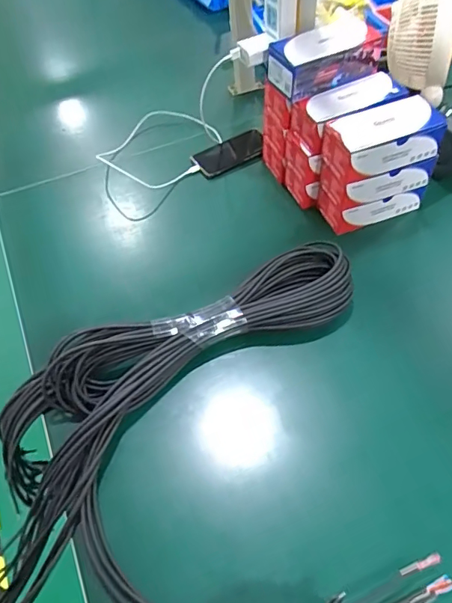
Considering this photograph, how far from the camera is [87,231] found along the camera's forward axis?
866 millimetres

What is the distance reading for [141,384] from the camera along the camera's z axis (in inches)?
25.14

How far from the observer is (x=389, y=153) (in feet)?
2.256

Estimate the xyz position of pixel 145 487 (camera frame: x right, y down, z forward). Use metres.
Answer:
(-0.104, 0.240, 0.598)

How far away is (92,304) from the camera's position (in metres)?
0.861

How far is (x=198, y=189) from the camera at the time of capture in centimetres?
89.8

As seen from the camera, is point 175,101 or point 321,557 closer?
point 321,557

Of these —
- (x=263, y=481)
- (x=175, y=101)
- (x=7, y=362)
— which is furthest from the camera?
(x=7, y=362)

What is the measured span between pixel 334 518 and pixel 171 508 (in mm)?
204

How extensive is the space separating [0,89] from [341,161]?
0.918 meters

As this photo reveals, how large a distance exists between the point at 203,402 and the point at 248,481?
0.122m

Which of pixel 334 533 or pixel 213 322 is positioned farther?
pixel 213 322

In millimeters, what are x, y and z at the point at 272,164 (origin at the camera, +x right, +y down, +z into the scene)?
(88, -262, 883)

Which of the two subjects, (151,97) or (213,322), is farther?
(151,97)

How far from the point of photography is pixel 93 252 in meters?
0.865

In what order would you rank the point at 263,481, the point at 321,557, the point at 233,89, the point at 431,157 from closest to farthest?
1. the point at 321,557
2. the point at 263,481
3. the point at 431,157
4. the point at 233,89

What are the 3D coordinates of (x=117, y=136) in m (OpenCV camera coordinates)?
(-0.291, -0.444, 1.246)

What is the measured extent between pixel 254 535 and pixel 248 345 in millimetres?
254

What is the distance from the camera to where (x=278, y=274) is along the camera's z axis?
2.325 feet

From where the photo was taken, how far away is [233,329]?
2.211 feet

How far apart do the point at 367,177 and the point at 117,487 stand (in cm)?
56.9

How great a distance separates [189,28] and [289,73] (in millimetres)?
721

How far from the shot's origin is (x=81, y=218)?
34.35 inches
